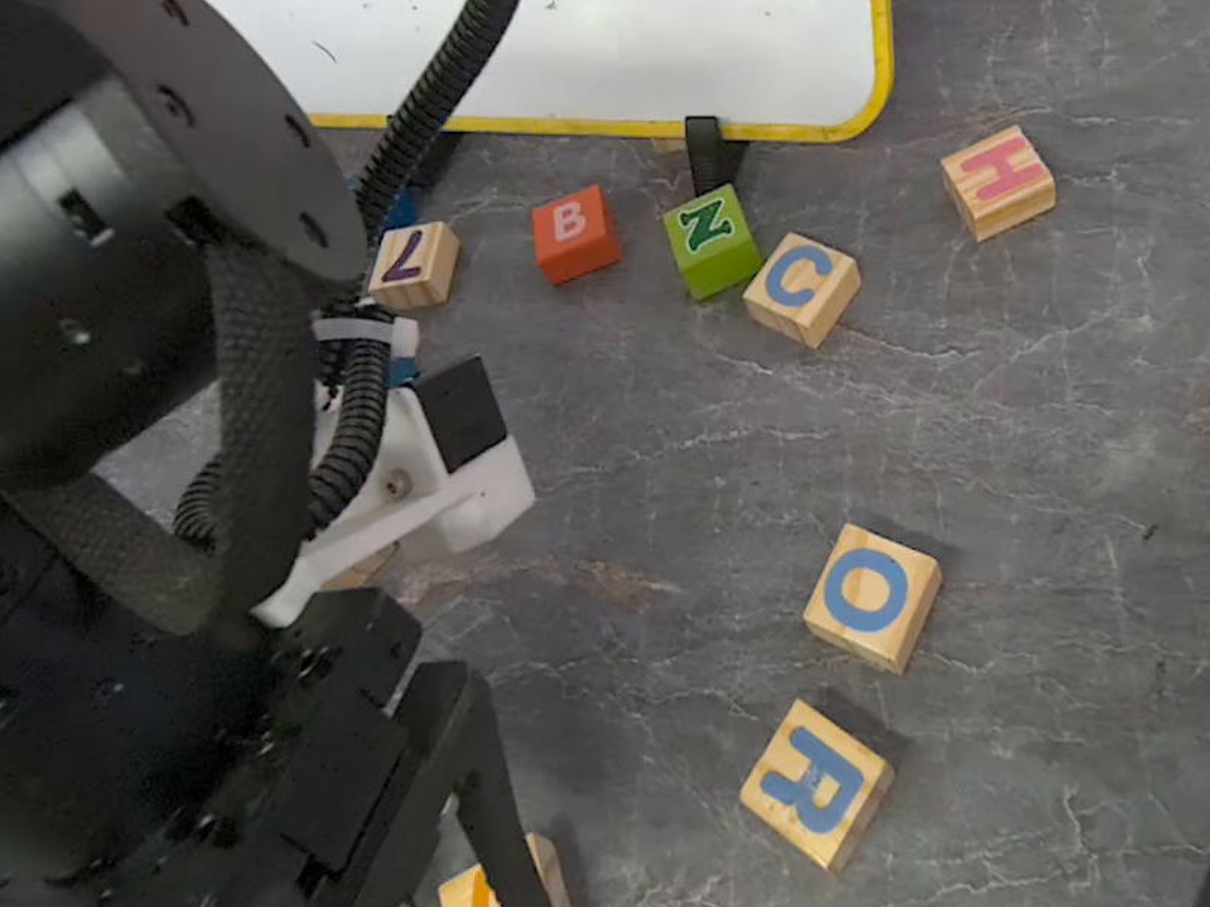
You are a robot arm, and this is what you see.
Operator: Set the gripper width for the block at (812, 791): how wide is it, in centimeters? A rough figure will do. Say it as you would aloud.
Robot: three centimetres
